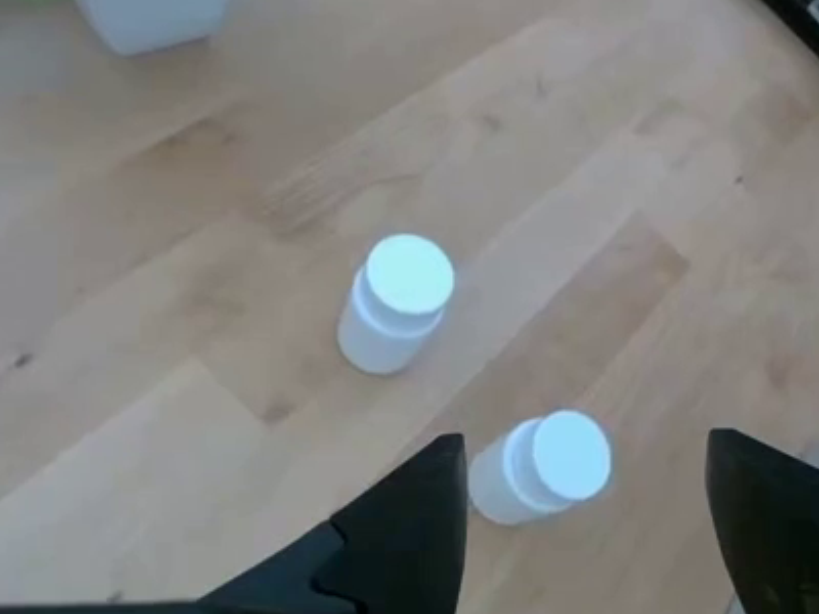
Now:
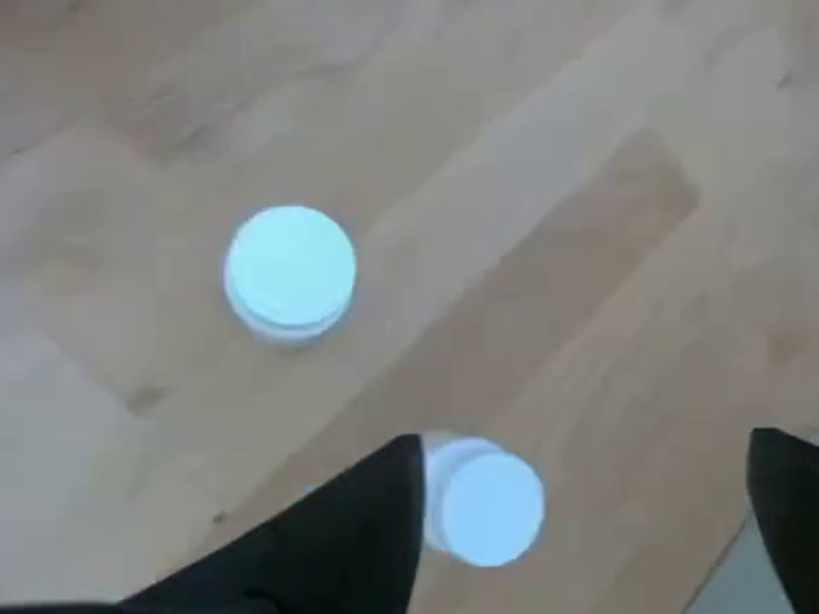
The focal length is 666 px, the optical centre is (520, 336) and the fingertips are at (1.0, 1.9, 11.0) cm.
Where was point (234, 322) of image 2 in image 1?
[339, 357]
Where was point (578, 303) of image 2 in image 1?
[606, 342]
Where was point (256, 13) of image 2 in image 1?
[350, 141]
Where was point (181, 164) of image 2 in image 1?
[297, 243]
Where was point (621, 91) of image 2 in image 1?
[617, 188]
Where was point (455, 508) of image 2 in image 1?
[544, 454]
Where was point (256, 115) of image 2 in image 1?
[352, 209]
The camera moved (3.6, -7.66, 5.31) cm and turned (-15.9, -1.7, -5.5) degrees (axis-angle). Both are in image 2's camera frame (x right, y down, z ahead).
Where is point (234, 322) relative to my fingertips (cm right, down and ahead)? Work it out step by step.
Match in image 1: (339, 357)
Lens distortion: small
Corrected for the turn = (339, 357) rotated by (15.9, 1.7, 5.5) degrees = (362, 152)
Parallax in y = 152 - 322 = -170 px
Pixels from centre = 152 - 336 = -184 px
Depth = (focal length * move down - pixels from centre * move ahead) / parallax = (666 * (-7.66) - (-184) * 5.31) / (-170) = (-5101.56 - (-977.04)) / (-170) = -4124.52 / (-170) = 24.3 cm
Right of the camera = (x - centre x) * depth / focal length = (234 - 520) * 24.3 / 666 = -10.4 cm
Down from the camera = (y - centre y) * depth / focal length = (322 - 336) * 24.3 / 666 = -0.5 cm
From the fingertips = (right, down, depth) - fingertips = (-10.4, -0.5, 24.3) - (1.0, 1.9, 11.0) = (-11.4, -2.4, 13.3) cm
If I closed now, would that point be between the fingertips? no
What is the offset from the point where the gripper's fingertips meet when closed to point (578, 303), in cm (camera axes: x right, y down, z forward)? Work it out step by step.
Match in image 1: (606, 342)
Lens distortion: small
Corrected for the turn = (606, 342) rotated by (15.9, 1.7, 5.5) degrees = (638, 162)
Parallax in y = 162 - 303 = -141 px
Pixels from centre = 162 - 336 = -174 px
Depth = (focal length * move down - pixels from centre * move ahead) / parallax = (666 * (-7.66) - (-174) * 5.31) / (-141) = (-5101.56 - (-923.94)) / (-141) = -4177.62 / (-141) = 29.6 cm
Right of the camera = (x - centre x) * depth / focal length = (578 - 520) * 29.6 / 666 = 2.6 cm
Down from the camera = (y - centre y) * depth / focal length = (303 - 336) * 29.6 / 666 = -1.5 cm
From the fingertips = (right, down, depth) - fingertips = (2.6, -1.5, 29.6) - (1.0, 1.9, 11.0) = (1.6, -3.4, 18.6) cm
If I closed now, would that point be between the fingertips? no
